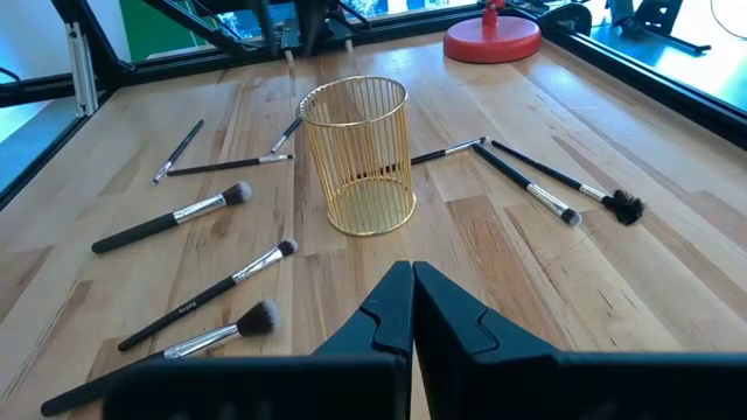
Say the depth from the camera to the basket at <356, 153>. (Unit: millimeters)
About 267 millimeters.
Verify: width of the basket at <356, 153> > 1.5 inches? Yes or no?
yes
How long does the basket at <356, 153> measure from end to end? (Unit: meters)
I make the basket at <356, 153> about 0.129 meters.
